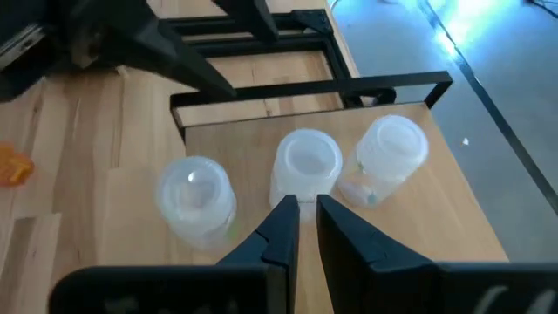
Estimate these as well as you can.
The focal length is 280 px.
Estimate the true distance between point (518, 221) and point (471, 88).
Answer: about 77.1 cm
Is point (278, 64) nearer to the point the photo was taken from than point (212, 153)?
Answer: no
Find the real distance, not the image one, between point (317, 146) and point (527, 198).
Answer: about 159.5 cm
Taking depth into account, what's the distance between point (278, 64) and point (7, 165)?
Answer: about 35.2 cm
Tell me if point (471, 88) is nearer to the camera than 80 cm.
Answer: no
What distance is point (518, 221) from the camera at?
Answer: about 122.1 cm
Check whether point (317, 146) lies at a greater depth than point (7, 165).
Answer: no
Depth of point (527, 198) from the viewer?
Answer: about 128.0 cm
